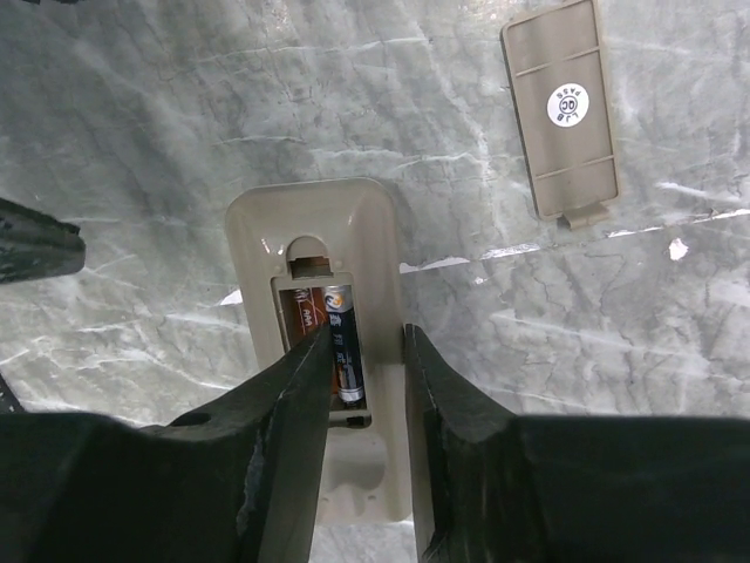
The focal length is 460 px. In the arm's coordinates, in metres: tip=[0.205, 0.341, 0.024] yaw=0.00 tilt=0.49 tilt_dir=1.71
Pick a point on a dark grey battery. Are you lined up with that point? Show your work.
Dark grey battery: pixel (340, 304)
Spot straight below the gripper: (367, 336)
Gap right in the image ≈ -0.007 m
Gap up in the image ≈ 0.015 m
Image right, in the arm's axes = (cos(yaw), sin(yaw)) = (cos(0.00), sin(0.00)) = (1.000, 0.000)
Image up, in the arm's axes = (-sin(yaw), cos(yaw)) = (0.000, 1.000)
Move = gap right × image right + gap up × image up = -0.007 × (1.000, 0.000) + 0.015 × (0.000, 1.000) = (-0.007, 0.015) m
Target = tip + move = (0.205, 0.341) + (-0.007, 0.015) = (0.198, 0.356) m
Distance to move = √((-0.007)² + 0.015²) = 0.017 m
Lined up (within 0.02 m)? 0.017 < 0.02, so yes
